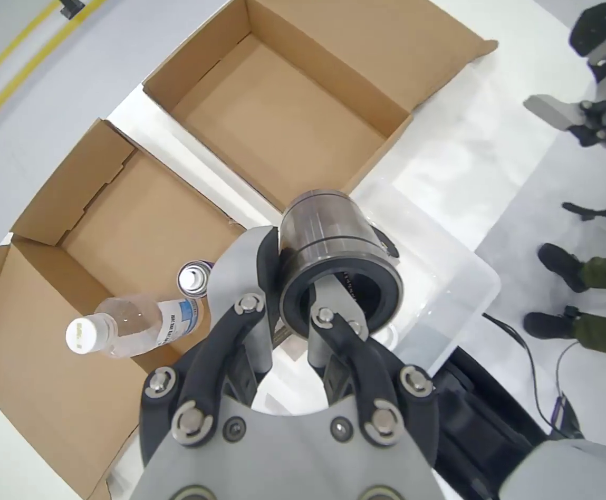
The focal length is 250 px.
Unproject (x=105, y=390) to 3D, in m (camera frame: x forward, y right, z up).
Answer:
(0.312, -0.262, -0.187)

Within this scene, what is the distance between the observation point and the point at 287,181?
0.392 m

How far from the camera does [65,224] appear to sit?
36.3 centimetres

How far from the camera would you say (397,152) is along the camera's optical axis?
400 millimetres

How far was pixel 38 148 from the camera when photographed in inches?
48.26

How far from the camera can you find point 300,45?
36.8 cm

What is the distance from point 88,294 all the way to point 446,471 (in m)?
0.993

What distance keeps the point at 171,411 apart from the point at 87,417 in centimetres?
41.7

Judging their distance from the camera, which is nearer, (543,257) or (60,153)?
(543,257)

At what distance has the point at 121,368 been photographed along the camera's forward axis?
0.303 m

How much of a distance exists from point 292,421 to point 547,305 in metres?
1.512

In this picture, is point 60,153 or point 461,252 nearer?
point 461,252

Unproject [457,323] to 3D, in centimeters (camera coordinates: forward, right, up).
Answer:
(29.5, 18.2, -8.7)

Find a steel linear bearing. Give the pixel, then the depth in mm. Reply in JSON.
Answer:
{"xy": [336, 235], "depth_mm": 118}

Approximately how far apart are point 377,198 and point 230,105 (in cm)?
28.2

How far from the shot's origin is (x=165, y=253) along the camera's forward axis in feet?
1.240

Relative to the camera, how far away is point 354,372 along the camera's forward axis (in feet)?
0.243

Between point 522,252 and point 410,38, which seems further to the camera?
point 522,252
